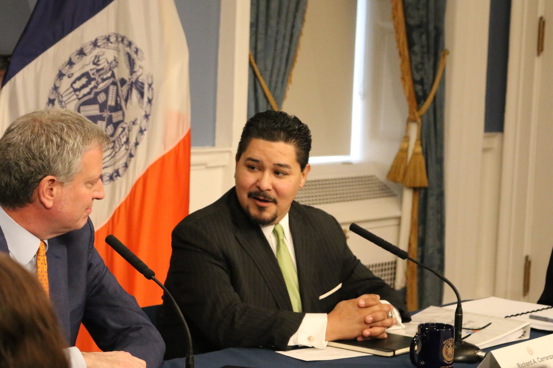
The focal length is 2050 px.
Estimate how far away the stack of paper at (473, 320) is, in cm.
472.9
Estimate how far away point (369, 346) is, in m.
4.571
